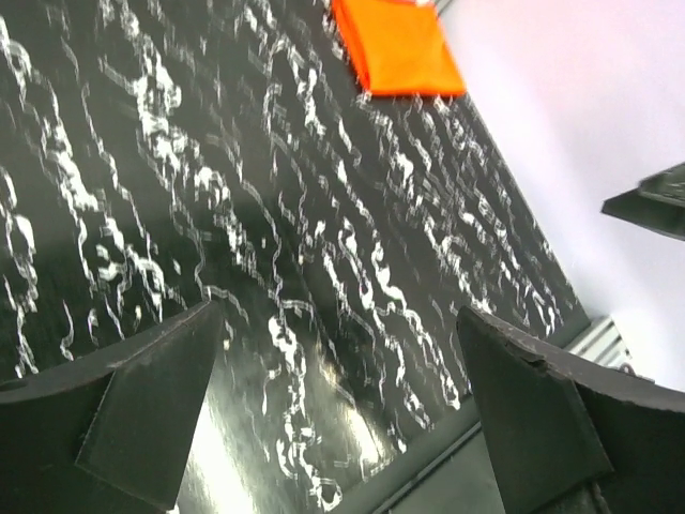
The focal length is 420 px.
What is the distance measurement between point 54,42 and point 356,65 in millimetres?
415

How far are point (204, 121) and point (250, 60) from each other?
0.135 metres

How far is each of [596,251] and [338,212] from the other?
53.5 centimetres

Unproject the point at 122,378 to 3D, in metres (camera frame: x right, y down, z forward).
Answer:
(-0.045, 0.024, 0.085)

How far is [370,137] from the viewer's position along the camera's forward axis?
0.642 metres

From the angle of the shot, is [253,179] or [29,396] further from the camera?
[253,179]

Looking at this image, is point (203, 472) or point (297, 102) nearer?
point (203, 472)

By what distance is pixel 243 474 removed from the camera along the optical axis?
1.297ft

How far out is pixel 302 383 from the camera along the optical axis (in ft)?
1.491

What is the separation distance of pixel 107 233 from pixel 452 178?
526 millimetres

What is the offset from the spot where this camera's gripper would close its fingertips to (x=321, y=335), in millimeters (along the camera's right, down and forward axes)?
(-24, 67, 336)

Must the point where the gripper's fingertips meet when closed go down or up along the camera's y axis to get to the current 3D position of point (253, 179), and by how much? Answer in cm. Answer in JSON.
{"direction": "up", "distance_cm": 11.9}

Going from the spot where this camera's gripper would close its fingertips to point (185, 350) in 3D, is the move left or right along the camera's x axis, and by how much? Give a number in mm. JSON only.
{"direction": "left", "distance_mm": 43}

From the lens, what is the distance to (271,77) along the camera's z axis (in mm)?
583

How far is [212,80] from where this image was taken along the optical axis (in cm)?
53.1

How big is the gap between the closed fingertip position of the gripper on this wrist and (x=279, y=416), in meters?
0.322

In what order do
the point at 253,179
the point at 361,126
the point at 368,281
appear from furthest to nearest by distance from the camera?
the point at 361,126 → the point at 368,281 → the point at 253,179

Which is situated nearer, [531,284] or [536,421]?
[536,421]

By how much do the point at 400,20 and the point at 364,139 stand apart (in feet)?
0.940

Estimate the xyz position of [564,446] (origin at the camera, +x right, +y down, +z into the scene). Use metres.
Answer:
(0.043, 0.036, 0.080)

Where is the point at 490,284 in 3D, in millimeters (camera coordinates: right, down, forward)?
(234, 37, 665)

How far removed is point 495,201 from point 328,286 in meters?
0.395

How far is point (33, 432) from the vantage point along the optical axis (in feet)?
0.202

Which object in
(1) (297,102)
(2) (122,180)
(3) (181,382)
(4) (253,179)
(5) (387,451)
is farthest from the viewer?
(1) (297,102)

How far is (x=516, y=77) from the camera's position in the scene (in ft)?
2.621

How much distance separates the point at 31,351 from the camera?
347 millimetres

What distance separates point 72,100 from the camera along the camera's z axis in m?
0.434
